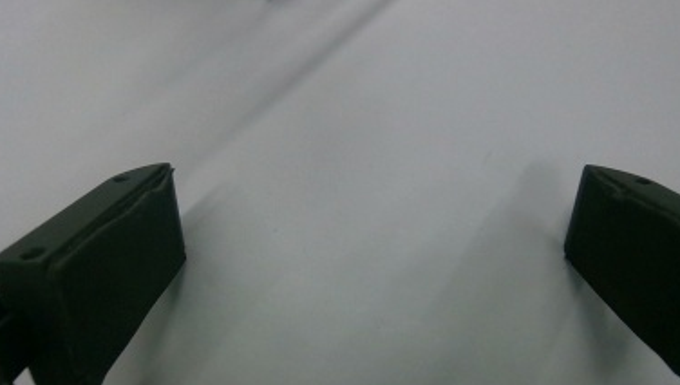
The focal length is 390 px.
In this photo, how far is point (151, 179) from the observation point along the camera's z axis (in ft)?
0.238

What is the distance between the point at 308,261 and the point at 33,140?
84 mm

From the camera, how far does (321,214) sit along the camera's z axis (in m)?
0.099

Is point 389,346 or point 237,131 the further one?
point 237,131

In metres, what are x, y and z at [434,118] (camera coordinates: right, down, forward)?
(0.027, -0.021, 0.110)

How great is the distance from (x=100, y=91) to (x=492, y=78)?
116 millimetres

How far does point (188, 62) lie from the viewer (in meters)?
0.118

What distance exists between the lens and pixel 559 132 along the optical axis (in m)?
0.108

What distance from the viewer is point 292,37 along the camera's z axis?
12.2cm

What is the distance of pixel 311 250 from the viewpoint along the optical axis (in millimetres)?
96

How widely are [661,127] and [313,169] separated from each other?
0.100 meters

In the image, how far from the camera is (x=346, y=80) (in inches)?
4.54

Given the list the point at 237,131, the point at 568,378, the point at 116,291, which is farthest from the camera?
the point at 237,131

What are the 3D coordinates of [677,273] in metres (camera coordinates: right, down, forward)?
(0.055, 0.013, 0.063)

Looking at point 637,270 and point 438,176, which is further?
point 438,176

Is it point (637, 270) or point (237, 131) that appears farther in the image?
point (237, 131)

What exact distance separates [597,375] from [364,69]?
0.318 ft

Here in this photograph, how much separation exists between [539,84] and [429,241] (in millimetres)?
61

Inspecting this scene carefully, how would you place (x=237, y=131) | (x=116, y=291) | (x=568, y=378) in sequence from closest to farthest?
1. (x=116, y=291)
2. (x=568, y=378)
3. (x=237, y=131)

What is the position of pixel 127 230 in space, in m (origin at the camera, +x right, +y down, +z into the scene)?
(-0.035, 0.006, 0.065)

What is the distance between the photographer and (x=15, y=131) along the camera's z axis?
0.360ft

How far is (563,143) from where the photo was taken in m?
0.107

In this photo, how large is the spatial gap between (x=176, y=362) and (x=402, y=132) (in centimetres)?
7.9
